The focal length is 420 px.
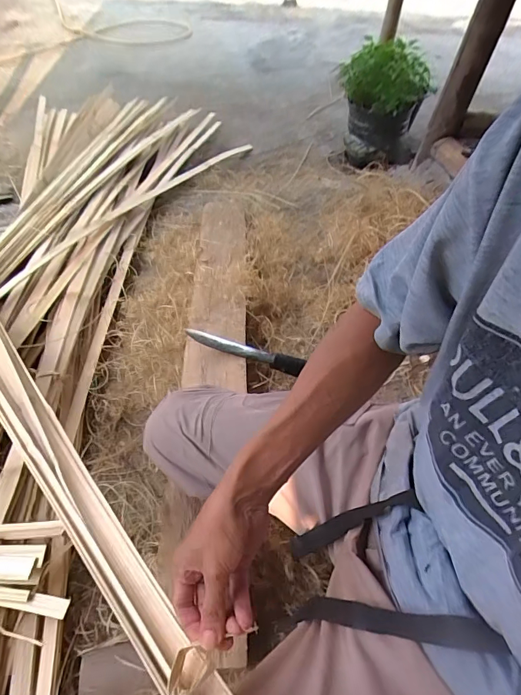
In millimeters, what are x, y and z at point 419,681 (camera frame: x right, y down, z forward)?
(142, 299, 375)

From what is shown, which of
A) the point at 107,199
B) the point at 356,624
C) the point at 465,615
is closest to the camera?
the point at 465,615

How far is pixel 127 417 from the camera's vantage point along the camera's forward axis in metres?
0.846

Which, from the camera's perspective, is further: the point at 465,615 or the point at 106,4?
the point at 106,4

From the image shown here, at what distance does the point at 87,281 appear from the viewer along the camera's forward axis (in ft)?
3.154

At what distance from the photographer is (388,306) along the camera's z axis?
37.7 cm

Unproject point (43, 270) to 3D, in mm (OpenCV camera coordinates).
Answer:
(-479, -169, 924)

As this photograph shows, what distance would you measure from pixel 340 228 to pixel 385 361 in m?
0.849

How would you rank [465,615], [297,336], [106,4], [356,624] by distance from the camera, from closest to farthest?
1. [465,615]
2. [356,624]
3. [297,336]
4. [106,4]

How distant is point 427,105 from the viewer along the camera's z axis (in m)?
1.696

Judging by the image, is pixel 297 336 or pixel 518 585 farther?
pixel 297 336

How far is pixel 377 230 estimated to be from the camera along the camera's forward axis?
1.102 meters

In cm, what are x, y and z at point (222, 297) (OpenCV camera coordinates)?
(-8.6, -11.3, 94.5)

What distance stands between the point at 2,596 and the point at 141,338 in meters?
0.502

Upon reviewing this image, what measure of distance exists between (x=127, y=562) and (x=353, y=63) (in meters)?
1.580

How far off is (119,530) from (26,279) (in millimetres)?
649

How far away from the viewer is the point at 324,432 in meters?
0.410

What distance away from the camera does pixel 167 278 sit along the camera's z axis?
1051 millimetres

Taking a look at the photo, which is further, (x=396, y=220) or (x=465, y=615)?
(x=396, y=220)

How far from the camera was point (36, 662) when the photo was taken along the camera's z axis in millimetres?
542

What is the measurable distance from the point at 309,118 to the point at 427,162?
73.4cm

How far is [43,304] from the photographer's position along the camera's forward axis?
89.1 centimetres

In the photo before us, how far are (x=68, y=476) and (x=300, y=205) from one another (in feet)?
3.649
